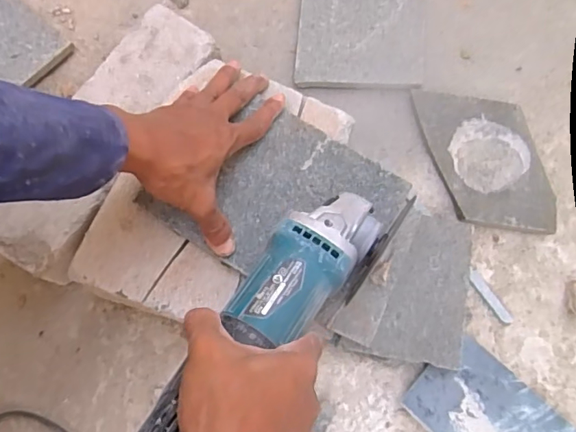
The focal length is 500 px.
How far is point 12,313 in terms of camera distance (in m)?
0.54

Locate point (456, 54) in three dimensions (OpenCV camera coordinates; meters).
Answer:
(0.208, -0.200, 0.622)

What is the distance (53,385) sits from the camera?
0.52 m

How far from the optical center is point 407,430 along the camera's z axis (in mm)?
508

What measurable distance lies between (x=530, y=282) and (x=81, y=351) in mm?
489

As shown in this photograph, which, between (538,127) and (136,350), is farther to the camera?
(538,127)

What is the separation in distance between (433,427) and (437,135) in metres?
0.31

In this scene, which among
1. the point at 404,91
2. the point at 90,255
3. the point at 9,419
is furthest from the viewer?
the point at 404,91

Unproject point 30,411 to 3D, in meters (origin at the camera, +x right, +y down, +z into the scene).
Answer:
(-0.263, 0.200, 0.515)

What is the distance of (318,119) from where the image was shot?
1.619 feet

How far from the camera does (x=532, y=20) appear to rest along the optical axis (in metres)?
0.64

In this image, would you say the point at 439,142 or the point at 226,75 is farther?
the point at 439,142

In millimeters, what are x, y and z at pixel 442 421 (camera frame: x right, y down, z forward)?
(150, 199, 488)

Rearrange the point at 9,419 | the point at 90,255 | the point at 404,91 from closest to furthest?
the point at 90,255
the point at 9,419
the point at 404,91

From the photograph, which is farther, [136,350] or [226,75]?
[136,350]

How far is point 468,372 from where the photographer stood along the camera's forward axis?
1.674 ft

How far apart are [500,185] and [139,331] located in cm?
42.5

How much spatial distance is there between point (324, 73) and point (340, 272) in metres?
0.32

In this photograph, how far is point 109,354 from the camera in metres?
0.53

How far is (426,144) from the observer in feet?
1.92

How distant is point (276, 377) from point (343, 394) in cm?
26.2

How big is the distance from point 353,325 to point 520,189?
248 millimetres

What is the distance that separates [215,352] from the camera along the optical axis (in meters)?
0.29
